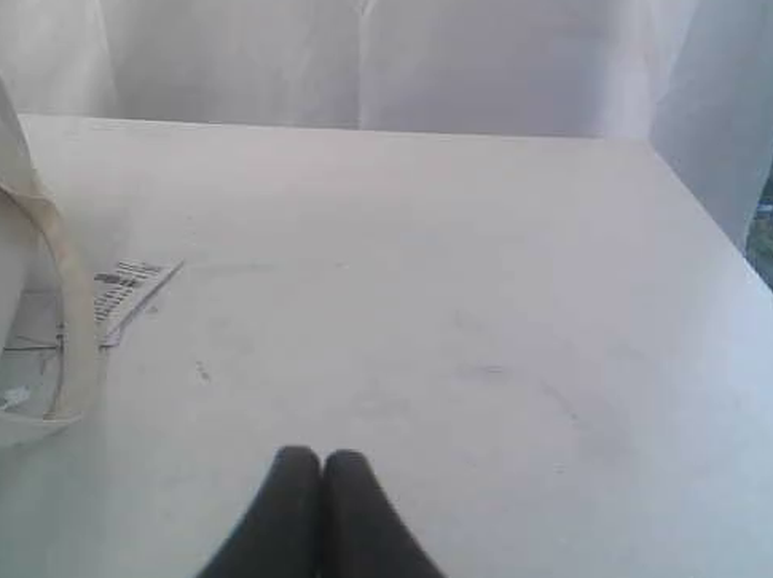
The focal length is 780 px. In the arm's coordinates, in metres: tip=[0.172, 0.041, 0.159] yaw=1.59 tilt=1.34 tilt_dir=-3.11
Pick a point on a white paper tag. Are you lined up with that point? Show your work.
White paper tag: pixel (128, 285)
Where the gripper would land if lowered vertically: below the image
Offset right in the image: about -0.124 m
Offset up in the image: about 0.329 m
Image right, in the arm's axes = (cos(yaw), sin(yaw)) = (cos(1.59), sin(1.59)) = (-0.019, 1.000)
Image up, in the arm's axes = (-sin(yaw), cos(yaw)) = (-1.000, -0.019)
Move = offset right * image right + offset up * image up = -0.124 * (-0.019, 1.000) + 0.329 * (-1.000, -0.019) = (-0.327, -0.130) m
New position = tip + move = (0.172, 0.041) + (-0.327, -0.130) = (-0.155, -0.089) m
Distance to move = sqrt((-0.327)^2 + (-0.130)^2) = 0.352 m
Lined up (within 0.02 m)? 0.352 >= 0.02, so no
